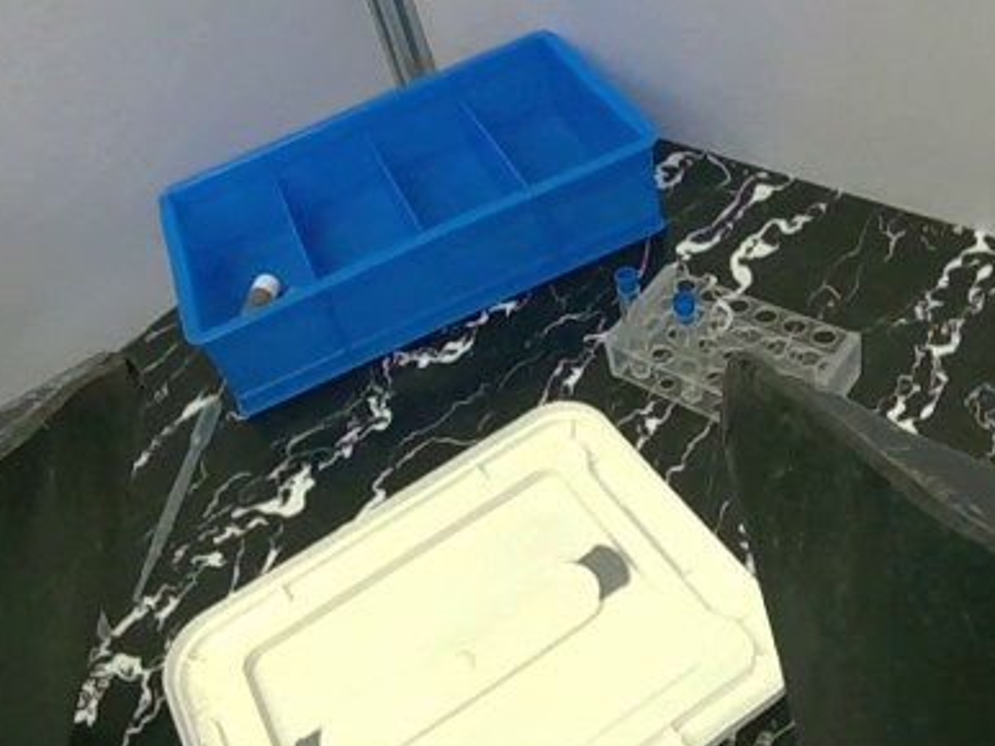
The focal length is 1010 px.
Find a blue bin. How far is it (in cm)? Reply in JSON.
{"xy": [494, 173], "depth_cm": 81.4}
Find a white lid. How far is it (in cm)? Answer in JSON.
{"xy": [461, 682], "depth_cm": 52.5}
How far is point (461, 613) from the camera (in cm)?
55.4
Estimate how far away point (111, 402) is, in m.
0.137
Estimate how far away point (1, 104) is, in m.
0.720
